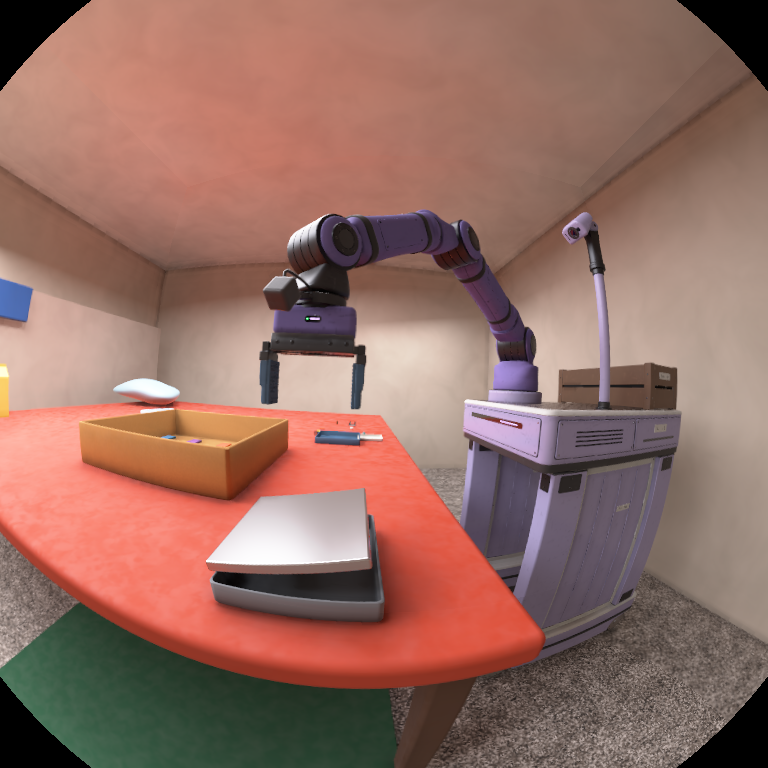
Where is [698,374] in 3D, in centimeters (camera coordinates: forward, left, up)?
(82.9, -155.5, 4.7)

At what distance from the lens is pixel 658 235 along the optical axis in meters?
0.98

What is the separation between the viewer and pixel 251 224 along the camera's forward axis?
2350 millimetres

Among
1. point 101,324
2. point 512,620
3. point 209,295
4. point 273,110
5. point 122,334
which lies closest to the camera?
point 512,620

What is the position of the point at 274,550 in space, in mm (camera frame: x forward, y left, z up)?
(276, 124, -188)

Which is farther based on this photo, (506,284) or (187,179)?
(506,284)

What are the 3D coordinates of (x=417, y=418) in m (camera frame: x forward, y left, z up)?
(3.470, -0.403, -0.415)

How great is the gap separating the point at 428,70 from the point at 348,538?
176.8 centimetres

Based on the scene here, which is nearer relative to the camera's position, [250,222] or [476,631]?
[476,631]

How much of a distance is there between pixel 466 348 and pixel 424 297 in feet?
2.71

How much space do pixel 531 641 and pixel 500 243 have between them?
3.10m

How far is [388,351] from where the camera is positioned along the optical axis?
11.305 feet

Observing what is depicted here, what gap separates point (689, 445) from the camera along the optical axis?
0.85 metres

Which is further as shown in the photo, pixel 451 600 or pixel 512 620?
pixel 451 600

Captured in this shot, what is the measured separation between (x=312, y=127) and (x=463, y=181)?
111.7 centimetres

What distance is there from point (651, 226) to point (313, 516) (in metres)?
2.12

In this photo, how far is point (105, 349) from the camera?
6.163 ft

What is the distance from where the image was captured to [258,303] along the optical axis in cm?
331.3

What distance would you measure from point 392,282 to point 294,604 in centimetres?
355.2

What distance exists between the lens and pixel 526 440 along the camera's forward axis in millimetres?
654

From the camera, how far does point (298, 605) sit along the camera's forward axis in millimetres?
239

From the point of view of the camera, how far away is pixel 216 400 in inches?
128.33

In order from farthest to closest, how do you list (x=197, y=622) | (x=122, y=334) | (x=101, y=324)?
(x=122, y=334), (x=101, y=324), (x=197, y=622)
